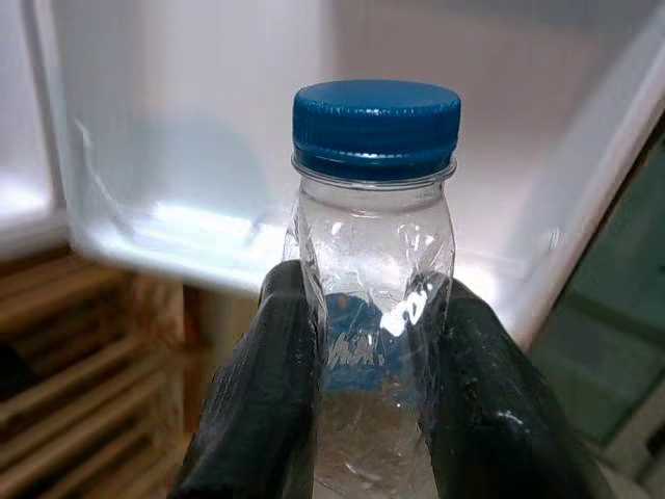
For the point at 228,44 versus the point at 387,110, closer to the camera is the point at 387,110.
For the point at 431,163 versus the point at 35,131, closer to the camera is the point at 431,163.
For the point at 230,76 versus the point at 150,210, closer to the camera is the point at 230,76.
The point at 35,131 and the point at 36,105 sit about 2.4 centimeters from each other.
